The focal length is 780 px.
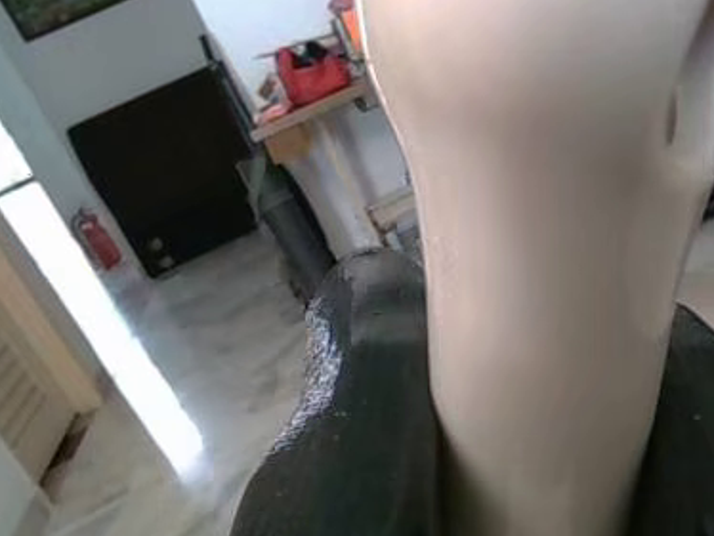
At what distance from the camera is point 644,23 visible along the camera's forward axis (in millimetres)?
63

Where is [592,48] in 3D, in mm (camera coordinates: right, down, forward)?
(19, -18, 61)

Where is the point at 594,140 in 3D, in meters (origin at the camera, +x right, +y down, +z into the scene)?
(0.020, -0.011, 0.064)

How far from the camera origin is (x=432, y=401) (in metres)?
0.068

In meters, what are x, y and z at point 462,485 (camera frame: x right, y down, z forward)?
(0.010, 0.020, 0.070)

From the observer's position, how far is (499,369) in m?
0.060

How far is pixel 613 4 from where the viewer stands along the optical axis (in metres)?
0.060

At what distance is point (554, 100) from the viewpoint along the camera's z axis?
62 mm

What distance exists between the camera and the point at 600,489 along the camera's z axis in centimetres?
6.6

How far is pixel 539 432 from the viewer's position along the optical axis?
0.204ft

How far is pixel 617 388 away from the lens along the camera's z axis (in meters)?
0.060

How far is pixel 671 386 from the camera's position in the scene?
0.071 m
